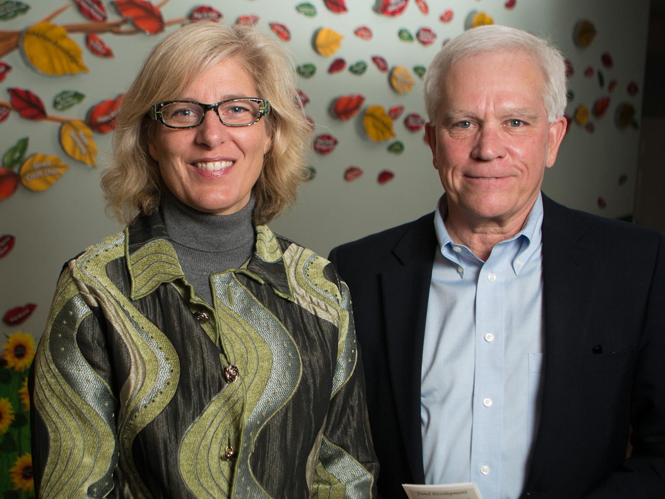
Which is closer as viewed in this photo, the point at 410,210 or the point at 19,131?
the point at 19,131

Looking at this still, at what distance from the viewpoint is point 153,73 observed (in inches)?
44.0

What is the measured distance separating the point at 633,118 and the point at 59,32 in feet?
13.4

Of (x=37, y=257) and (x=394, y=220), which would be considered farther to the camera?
(x=394, y=220)

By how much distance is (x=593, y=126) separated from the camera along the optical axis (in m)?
4.89

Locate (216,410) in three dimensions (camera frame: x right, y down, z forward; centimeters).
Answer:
(-16, 22, 105)

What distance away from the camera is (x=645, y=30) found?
539cm

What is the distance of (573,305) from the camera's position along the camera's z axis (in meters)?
1.36

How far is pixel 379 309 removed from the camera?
143cm

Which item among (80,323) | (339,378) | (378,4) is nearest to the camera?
(80,323)

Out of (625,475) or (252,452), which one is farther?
(625,475)

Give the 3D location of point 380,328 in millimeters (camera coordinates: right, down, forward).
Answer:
(82, 141, 1415)

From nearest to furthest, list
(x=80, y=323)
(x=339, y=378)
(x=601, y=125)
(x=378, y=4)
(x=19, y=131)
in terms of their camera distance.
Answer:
(x=80, y=323) → (x=339, y=378) → (x=19, y=131) → (x=378, y=4) → (x=601, y=125)

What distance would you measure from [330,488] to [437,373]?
29cm

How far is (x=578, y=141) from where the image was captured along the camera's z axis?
4.79m

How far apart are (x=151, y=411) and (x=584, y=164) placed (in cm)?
429

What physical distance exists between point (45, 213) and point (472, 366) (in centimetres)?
146

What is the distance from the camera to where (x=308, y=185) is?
125 inches

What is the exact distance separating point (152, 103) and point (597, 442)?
91cm

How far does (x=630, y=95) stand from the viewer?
17.2ft

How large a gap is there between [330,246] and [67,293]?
2250mm

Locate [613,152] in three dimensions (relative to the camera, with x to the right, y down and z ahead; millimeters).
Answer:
(1715, -593, 5170)

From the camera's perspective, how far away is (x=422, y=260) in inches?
56.6
